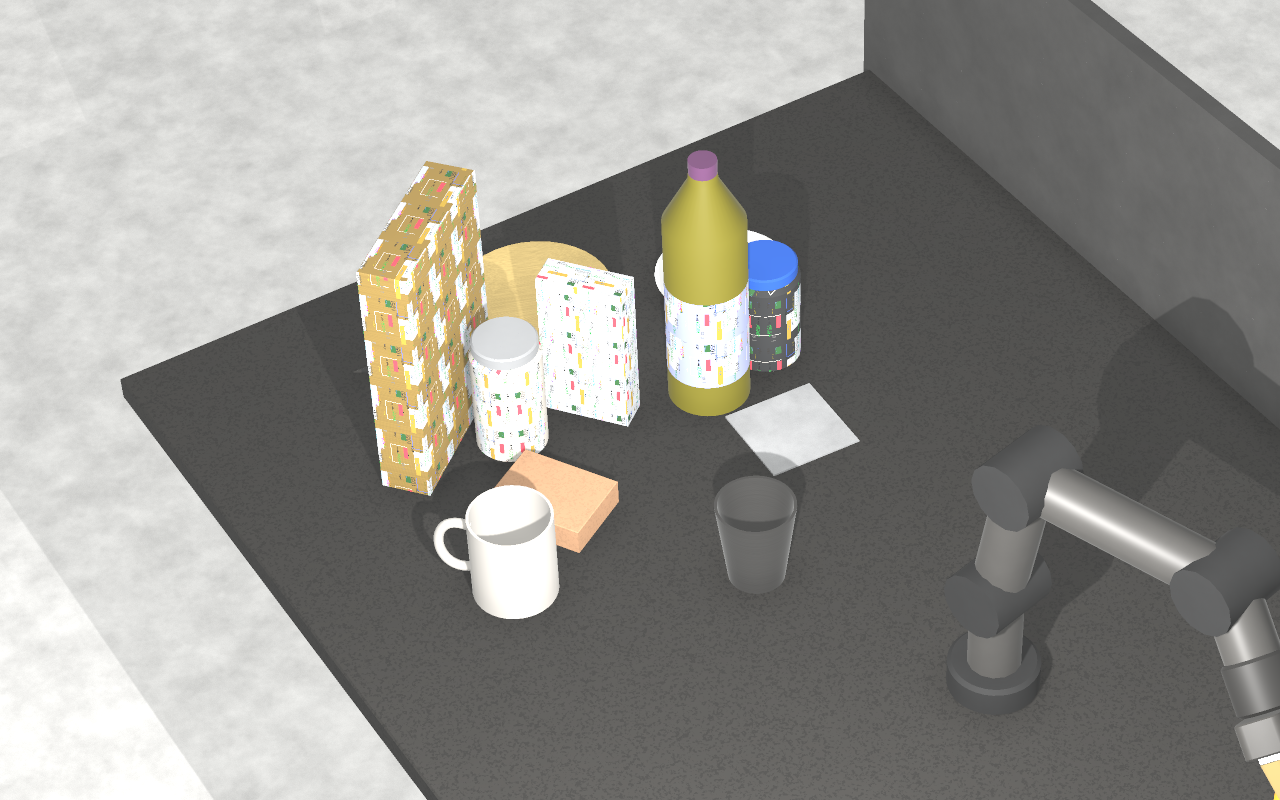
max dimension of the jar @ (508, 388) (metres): 0.16
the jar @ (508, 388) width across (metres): 0.07
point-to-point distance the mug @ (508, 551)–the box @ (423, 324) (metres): 0.25
